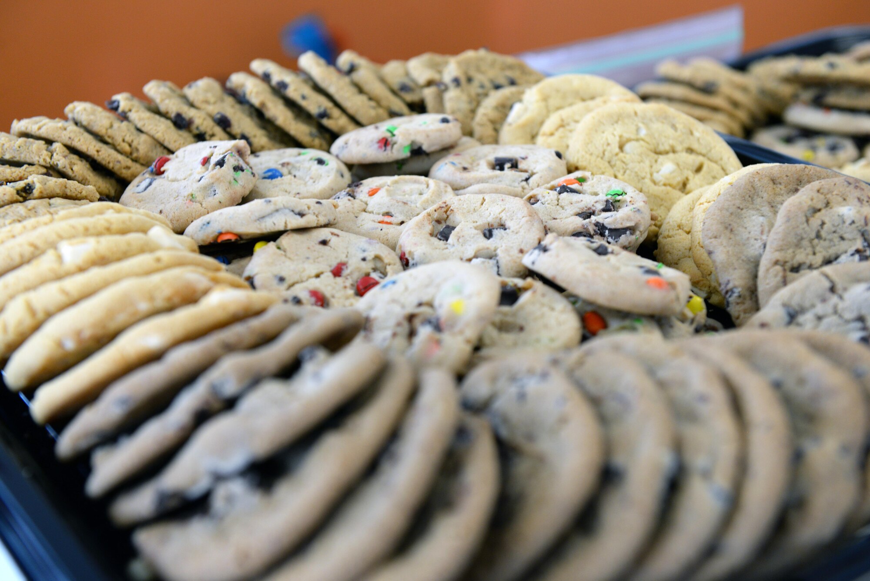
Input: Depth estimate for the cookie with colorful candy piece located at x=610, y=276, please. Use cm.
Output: About 34.9 cm
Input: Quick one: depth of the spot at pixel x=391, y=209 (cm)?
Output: About 44.8 cm
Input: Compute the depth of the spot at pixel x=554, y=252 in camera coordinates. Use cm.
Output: About 36.7 cm
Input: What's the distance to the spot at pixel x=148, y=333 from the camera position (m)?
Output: About 0.305 m
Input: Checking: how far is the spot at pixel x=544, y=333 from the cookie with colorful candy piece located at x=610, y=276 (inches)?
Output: About 1.5 in
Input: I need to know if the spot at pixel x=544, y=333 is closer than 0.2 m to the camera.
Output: No
